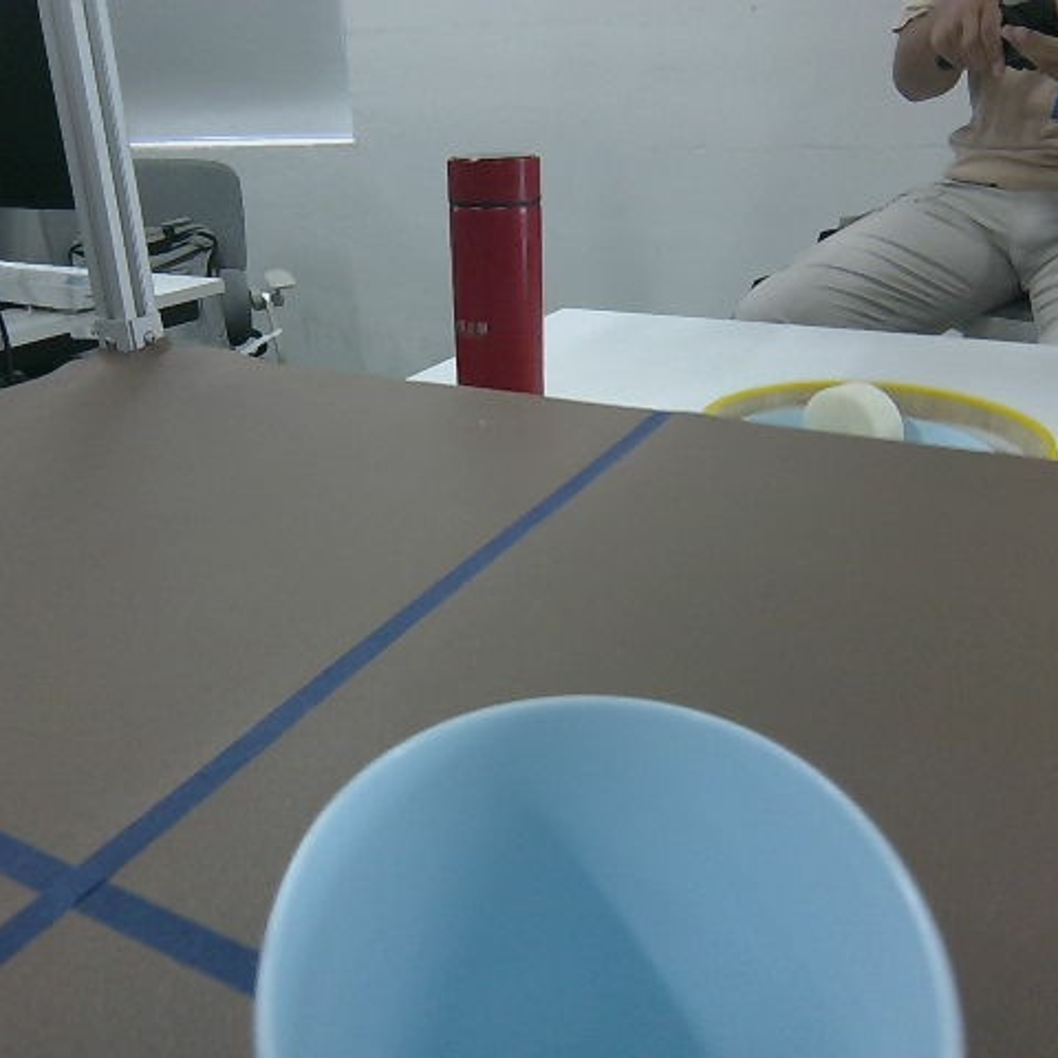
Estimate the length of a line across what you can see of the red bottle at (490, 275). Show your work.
Physical span: about 6.1 cm
Opposite edges: (453, 277), (542, 274)
Span in pixels = sqrt((542 - 453)^2 + (277 - 274)^2) = 89 px
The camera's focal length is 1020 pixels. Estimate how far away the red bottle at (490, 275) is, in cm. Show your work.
Distance from the camera = focal length * physical span / span in pixels = 1020 * 6.1 / 89 = 69.9 cm
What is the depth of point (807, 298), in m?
1.317
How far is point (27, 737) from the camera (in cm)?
30.6
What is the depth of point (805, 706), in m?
0.306
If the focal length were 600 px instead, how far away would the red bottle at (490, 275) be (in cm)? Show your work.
Distance from the camera = focal length * physical span / span in pixels = 600 * 6.1 / 89 = 41.1 cm
